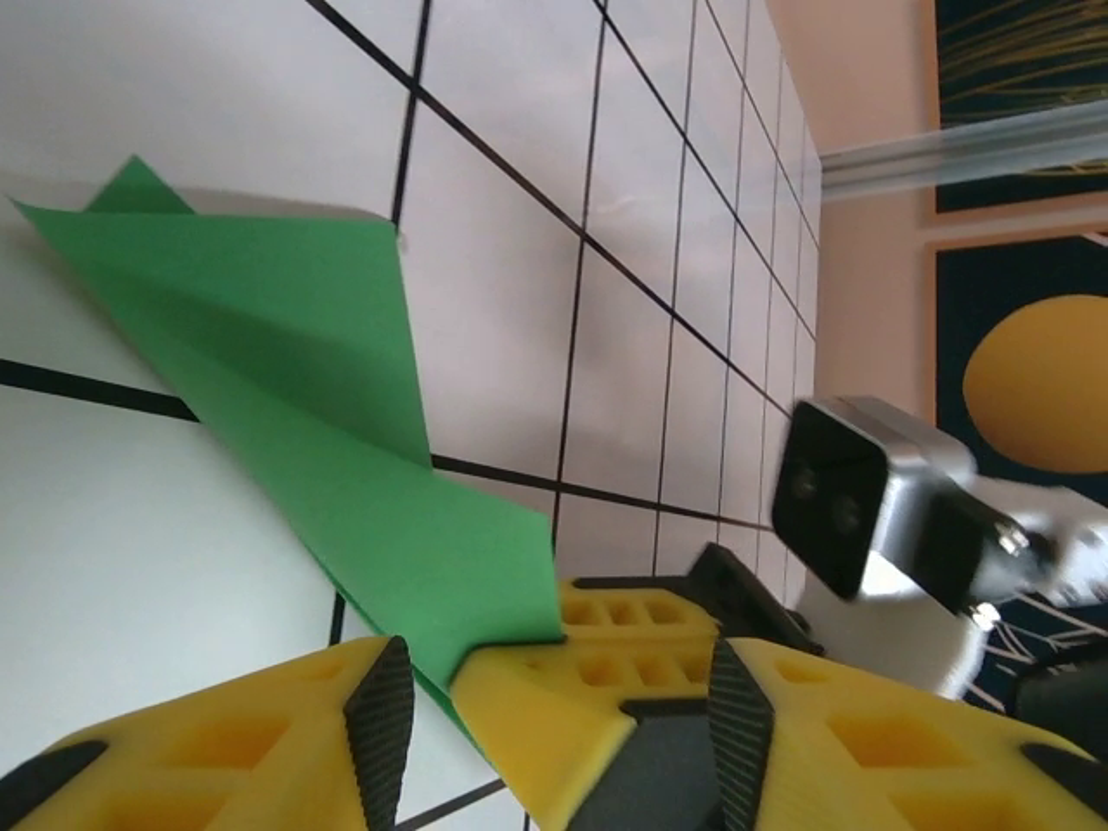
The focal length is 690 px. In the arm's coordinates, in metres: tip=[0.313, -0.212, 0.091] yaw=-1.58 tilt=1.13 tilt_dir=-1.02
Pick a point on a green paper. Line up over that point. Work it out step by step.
Green paper: pixel (270, 321)
Where the gripper would land: (194, 600)
Error right in the picture: about 0.013 m
Error up in the picture: about 0.058 m
Picture right, in the arm's axes = (cos(yaw), sin(yaw)) = (cos(-1.58), sin(-1.58)) = (-0.009, -1.000)
Picture up, in the arm's axes = (-sin(yaw), cos(yaw)) = (1.000, -0.009)
Move = error right * picture right + error up * picture up = 0.013 * (-0.009, -1.000) + 0.058 * (1.000, -0.009) = (0.058, -0.014) m
New position = tip + move = (0.313, -0.212) + (0.058, -0.014) = (0.371, -0.226) m
Distance to move = sqrt(0.058^2 + (-0.014)^2) = 0.060 m
Lined up already (within 0.02 m)? 0.060 >= 0.02, so no
